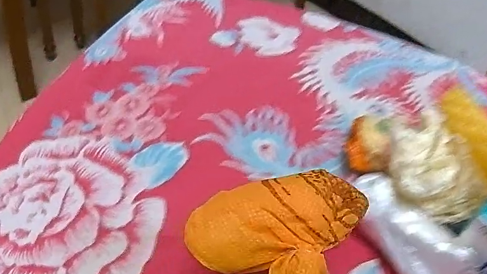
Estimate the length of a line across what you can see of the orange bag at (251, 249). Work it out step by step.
True size ≈ 4.8 cm
Endpoints: (185, 228), (327, 273)
Apparent size = √((327 - 185)² + (273 - 228)²) = 149 px
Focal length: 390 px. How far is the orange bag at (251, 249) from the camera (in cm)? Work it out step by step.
Depth = focal length · true size / apparent size = 390 · 4.8 / 149 = 12.6 cm
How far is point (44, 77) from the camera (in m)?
1.066
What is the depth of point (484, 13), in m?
1.254
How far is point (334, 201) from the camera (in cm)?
12.8
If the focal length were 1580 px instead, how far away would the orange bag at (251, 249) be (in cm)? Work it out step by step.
Depth = focal length · true size / apparent size = 1580 · 4.8 / 149 = 50.9 cm
